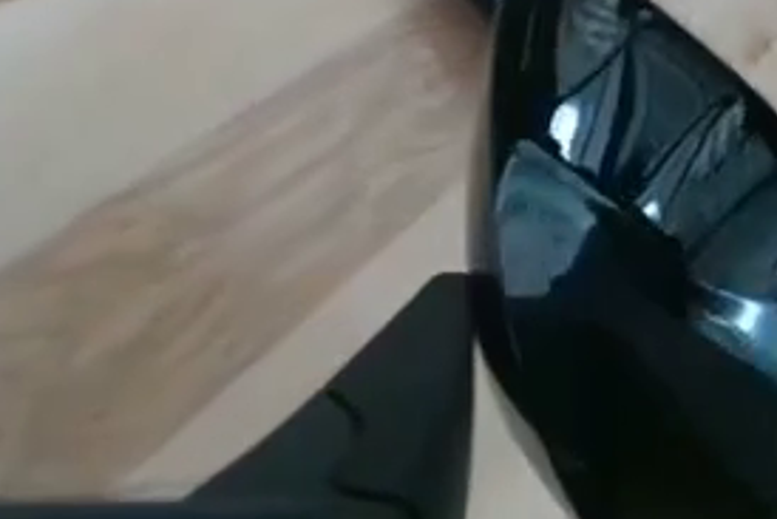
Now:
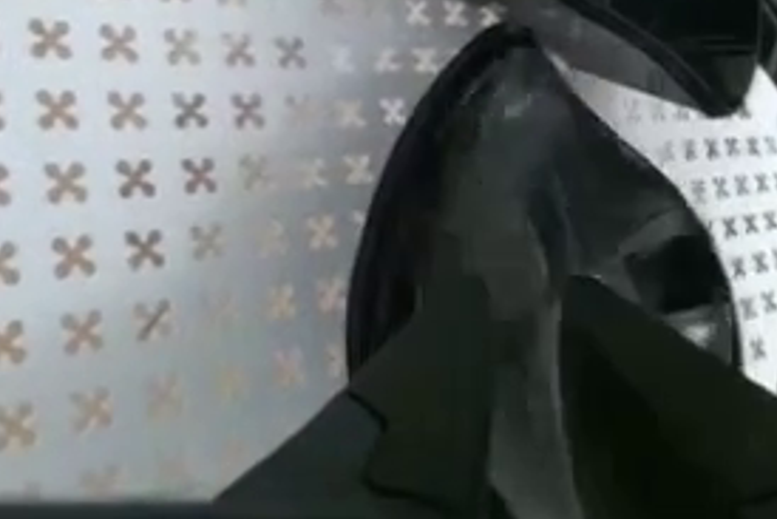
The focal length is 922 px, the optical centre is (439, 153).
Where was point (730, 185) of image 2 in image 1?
out of view
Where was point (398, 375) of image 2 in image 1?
on the gripper
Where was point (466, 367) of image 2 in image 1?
on the gripper
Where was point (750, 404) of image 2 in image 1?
on the gripper
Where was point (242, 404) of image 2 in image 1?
out of view
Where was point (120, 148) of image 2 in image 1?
out of view
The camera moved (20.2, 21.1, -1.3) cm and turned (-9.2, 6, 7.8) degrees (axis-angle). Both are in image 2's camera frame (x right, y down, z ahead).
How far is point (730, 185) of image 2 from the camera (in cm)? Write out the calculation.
Same point in image 1: out of view, so can't triangulate
Depth ~ 26.2 cm
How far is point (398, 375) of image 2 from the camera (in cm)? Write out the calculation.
Same point in image 1: it moves with the camera, so can't triangulate
Depth ~ 7.8 cm
